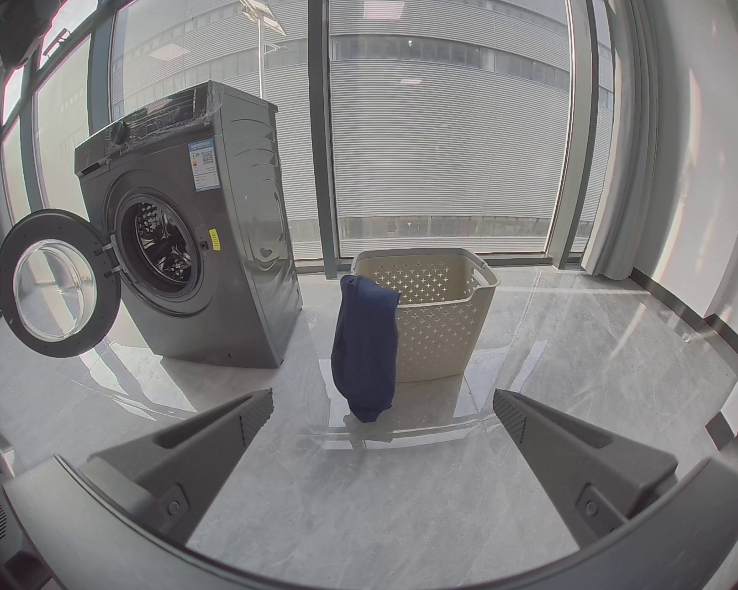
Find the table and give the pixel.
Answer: Table not visible.
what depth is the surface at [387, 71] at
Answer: Approximately 33.1 in.
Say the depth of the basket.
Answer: Approximately 21.5 in.
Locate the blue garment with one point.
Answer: [364, 348]
